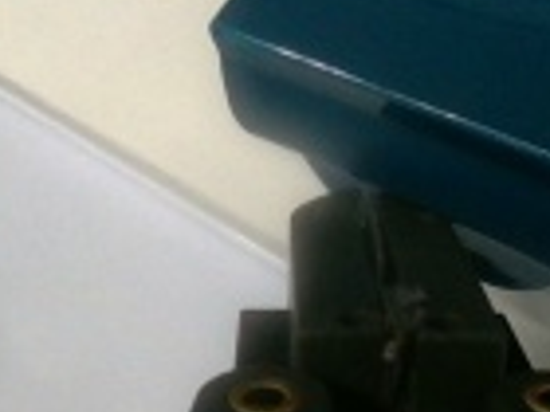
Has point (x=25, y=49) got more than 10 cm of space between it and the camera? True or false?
true
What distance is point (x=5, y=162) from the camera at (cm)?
21.4 cm
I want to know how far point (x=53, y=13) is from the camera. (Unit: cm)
22.0 cm
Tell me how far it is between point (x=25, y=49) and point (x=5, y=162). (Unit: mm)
29 mm
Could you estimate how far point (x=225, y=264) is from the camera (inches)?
7.1 in
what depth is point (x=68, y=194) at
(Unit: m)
0.203 m
